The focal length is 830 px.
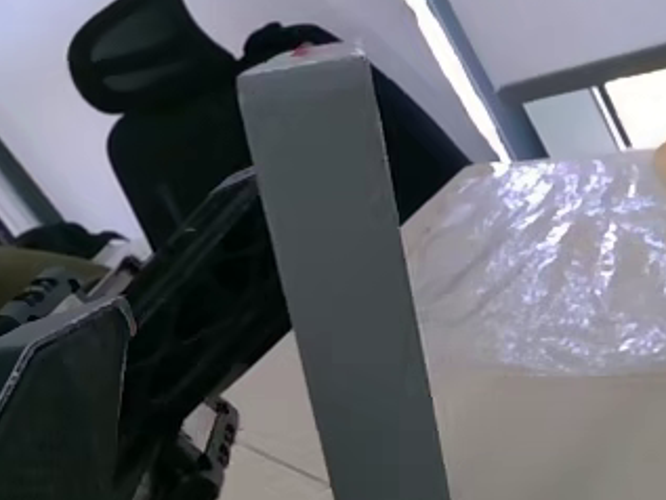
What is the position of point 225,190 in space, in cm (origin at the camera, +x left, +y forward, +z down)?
(1.9, 14.8, -1.1)

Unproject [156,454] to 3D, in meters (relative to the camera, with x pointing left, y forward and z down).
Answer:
(0.036, 0.165, 0.041)

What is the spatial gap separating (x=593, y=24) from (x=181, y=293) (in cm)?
89.6

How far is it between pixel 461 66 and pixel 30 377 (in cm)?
104.9

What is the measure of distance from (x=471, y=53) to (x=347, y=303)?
1.023 meters

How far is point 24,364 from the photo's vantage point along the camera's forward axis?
0.254ft

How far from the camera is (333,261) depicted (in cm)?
10.1

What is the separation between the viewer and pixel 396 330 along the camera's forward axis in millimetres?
103

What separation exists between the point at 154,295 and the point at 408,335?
0.207 feet

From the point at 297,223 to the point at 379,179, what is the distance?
11 millimetres

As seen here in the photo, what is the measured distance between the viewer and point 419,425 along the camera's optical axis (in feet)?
0.357

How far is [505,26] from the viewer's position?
1.015 m

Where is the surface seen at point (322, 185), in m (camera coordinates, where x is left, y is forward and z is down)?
(0.001, 0.099, -0.008)

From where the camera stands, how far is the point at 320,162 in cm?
9.8

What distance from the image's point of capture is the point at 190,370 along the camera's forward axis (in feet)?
0.503

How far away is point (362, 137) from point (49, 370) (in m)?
0.044

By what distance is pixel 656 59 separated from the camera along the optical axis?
0.892 meters

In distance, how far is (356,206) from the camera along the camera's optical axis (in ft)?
0.327
